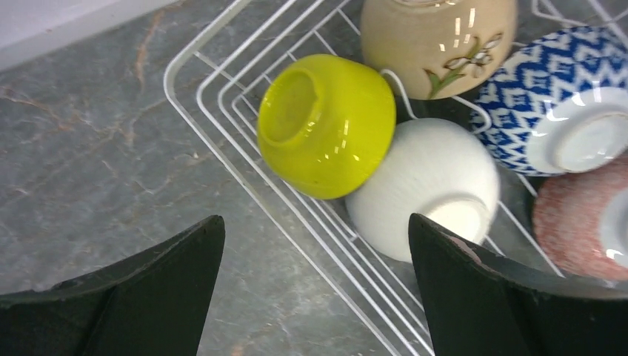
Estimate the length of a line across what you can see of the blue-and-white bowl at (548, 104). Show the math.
Physical size ≈ 10.0 cm
Opposite edges: (549, 34), (549, 175)
Size in the image = 175 − 34 = 141 px
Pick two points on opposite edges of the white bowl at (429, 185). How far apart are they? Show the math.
Physical size ≈ 10.6 cm
Opposite edges: (388, 256), (473, 136)
Size in the image = √((473 − 388)² + (256 − 136)²) = 147 px
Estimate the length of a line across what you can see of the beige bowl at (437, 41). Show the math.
Physical size ≈ 10.3 cm
Opposite edges: (362, 50), (510, 50)
Size in the image = 510 − 362 = 148 px
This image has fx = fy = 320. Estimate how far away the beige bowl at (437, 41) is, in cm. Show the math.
Distance from the camera = focal length × physical size ÷ size in the image = 320 × 10.3 ÷ 148 = 22.3 cm
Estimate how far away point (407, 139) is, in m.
0.224
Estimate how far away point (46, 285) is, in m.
0.356
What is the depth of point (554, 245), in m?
0.279
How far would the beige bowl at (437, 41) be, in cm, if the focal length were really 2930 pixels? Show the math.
Distance from the camera = focal length × physical size ÷ size in the image = 2930 × 10.3 ÷ 148 = 203.9 cm
